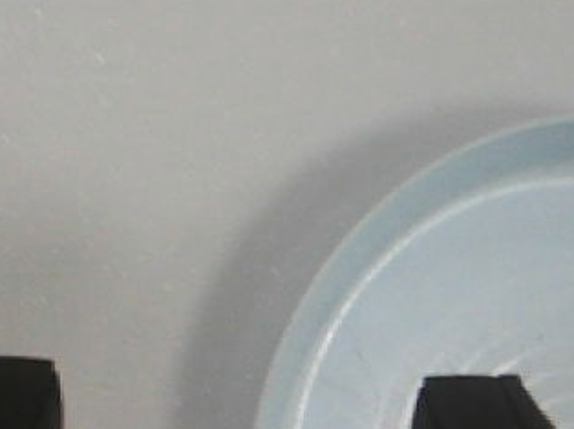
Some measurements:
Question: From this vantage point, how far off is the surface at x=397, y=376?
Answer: 23 cm

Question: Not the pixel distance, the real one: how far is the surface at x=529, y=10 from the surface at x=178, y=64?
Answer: 10 cm

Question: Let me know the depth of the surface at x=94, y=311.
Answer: 21 cm

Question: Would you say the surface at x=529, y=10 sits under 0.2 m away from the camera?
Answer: no

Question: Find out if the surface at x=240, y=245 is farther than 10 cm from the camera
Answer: yes

